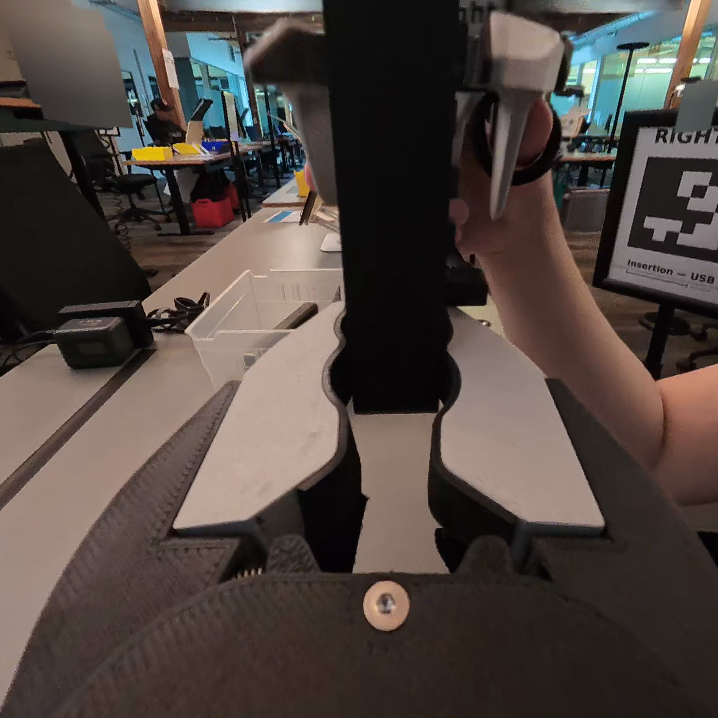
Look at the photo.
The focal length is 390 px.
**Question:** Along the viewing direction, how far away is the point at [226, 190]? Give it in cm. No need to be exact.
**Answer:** 464

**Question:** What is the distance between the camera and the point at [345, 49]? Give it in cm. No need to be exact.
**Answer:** 7

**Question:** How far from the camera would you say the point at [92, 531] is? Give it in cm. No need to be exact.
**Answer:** 7

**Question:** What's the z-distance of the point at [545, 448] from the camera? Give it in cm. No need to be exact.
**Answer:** 7

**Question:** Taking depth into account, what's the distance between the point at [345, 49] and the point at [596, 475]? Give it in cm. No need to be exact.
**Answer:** 9

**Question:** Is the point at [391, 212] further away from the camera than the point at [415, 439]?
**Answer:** Nope.

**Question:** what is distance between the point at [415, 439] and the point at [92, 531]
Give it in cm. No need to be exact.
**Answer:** 37

